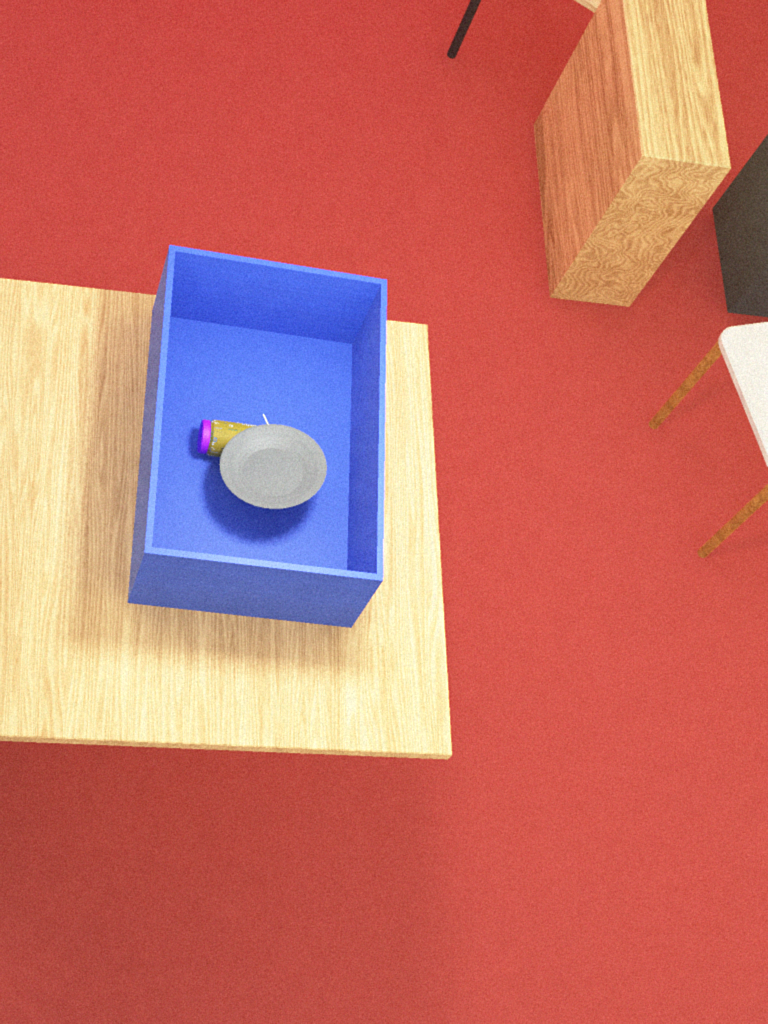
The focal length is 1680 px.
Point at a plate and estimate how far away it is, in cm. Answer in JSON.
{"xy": [273, 466], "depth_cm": 300.5}
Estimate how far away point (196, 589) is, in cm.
285.0
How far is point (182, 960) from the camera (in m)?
3.570
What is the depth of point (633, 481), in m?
4.389
